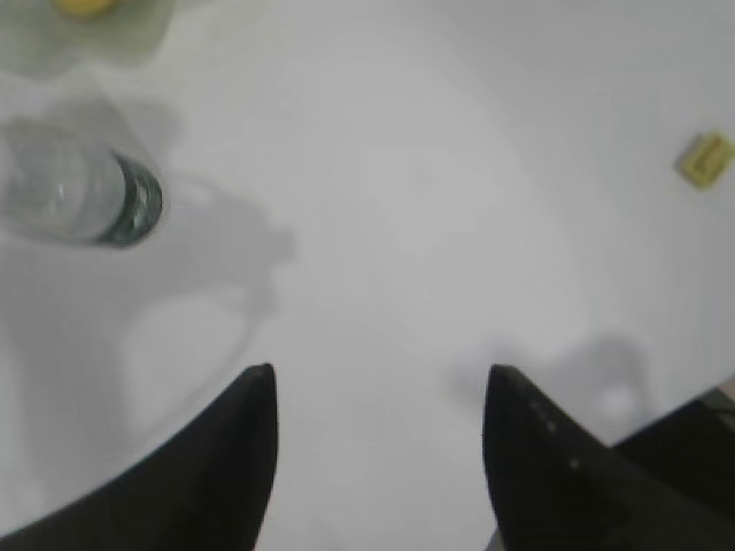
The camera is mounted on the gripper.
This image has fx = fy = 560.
Must the end effector translate rightward to align with the bottle at <80, 198>?
Answer:
No.
Tell me the distance from the viewpoint to the bottle at <80, 198>. Tell me briefly.
Answer:
Looks like 267 mm.
